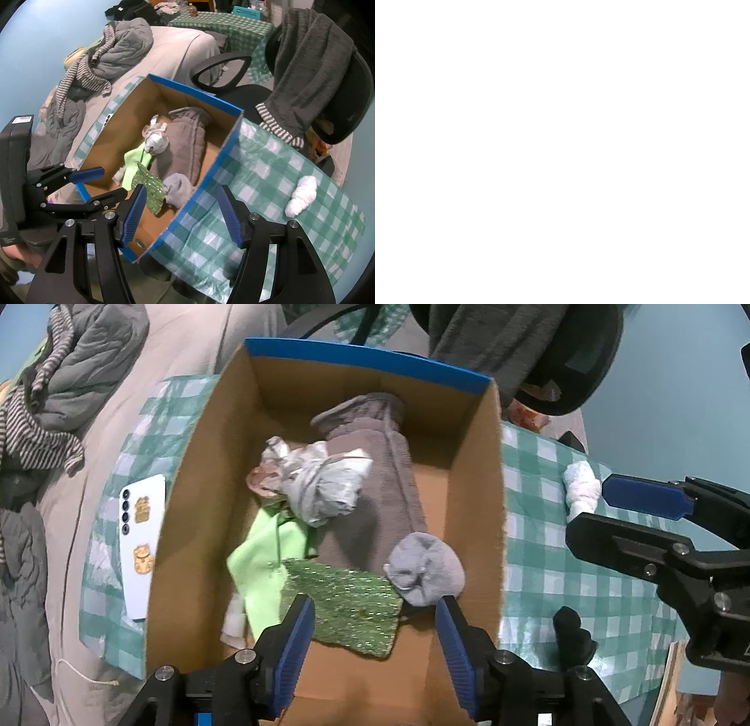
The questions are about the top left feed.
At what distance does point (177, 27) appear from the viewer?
1212mm

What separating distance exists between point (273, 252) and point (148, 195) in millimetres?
304

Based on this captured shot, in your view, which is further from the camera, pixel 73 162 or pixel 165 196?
pixel 73 162

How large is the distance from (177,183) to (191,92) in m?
0.164

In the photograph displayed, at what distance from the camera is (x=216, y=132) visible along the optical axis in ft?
1.032

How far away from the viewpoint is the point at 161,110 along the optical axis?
0.379 metres

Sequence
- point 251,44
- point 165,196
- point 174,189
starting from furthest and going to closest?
point 251,44 → point 165,196 → point 174,189

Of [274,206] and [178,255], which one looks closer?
[274,206]

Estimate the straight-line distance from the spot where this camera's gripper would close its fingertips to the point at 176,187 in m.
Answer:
0.106

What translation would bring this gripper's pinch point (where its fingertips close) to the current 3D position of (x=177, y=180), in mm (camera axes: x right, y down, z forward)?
(-7, 11, 113)

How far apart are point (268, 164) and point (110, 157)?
14.50 inches

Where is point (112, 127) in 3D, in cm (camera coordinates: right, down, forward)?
(-15.4, -5.5, 29.5)

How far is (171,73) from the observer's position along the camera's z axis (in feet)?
2.730

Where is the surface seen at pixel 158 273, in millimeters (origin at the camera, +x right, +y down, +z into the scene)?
(-55, 294, 255)

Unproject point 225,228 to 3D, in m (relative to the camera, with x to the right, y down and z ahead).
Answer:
(0.090, 0.156, 0.255)

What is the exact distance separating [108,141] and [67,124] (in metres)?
0.908

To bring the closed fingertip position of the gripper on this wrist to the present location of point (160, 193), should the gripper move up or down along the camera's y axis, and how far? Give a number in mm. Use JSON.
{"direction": "down", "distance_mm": 45}

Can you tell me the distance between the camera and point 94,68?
0.790 metres

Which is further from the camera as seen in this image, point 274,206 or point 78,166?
point 78,166

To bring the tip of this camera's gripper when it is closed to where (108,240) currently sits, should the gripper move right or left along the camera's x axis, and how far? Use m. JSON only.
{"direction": "left", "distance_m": 0.038}

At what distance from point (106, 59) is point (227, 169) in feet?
3.500

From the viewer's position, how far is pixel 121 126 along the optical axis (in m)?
0.313

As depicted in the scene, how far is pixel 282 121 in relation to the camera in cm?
47.0

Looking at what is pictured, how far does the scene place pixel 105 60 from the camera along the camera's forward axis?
0.784m

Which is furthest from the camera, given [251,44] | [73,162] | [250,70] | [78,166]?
[250,70]

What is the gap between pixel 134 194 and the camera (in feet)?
0.333

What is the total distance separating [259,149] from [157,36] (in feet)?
4.278
